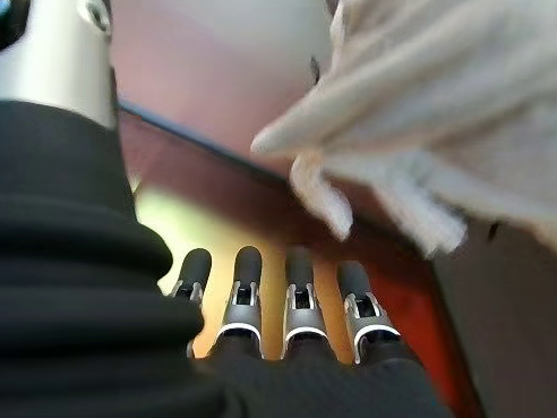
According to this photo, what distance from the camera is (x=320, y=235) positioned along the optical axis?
887 mm

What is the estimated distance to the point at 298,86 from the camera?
34.23 inches

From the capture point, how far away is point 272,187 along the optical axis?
91.3 cm

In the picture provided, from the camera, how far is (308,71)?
844 millimetres

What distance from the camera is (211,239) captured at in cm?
73.4
